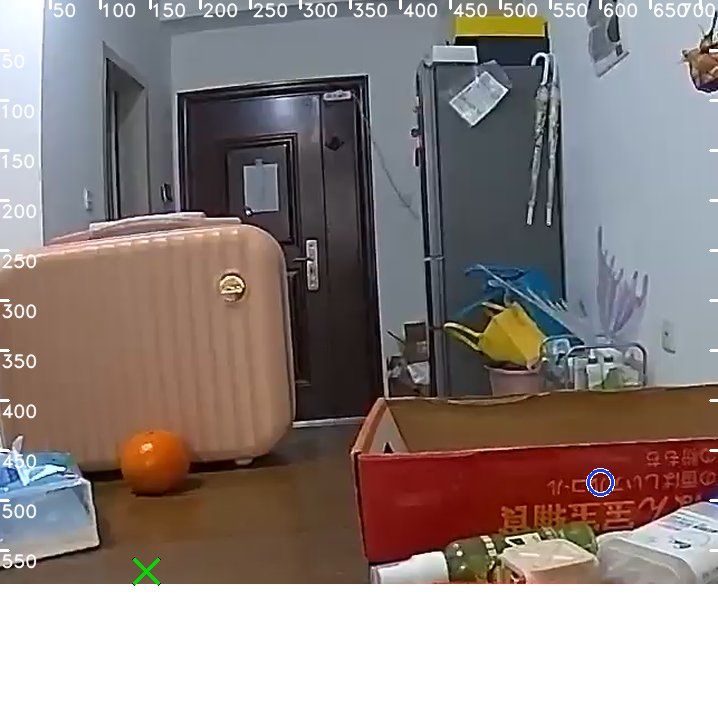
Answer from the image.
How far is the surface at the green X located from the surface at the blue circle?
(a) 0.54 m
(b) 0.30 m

b

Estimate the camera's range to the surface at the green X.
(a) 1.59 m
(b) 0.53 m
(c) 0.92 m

b

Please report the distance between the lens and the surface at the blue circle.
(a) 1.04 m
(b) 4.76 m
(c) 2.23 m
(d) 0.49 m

d

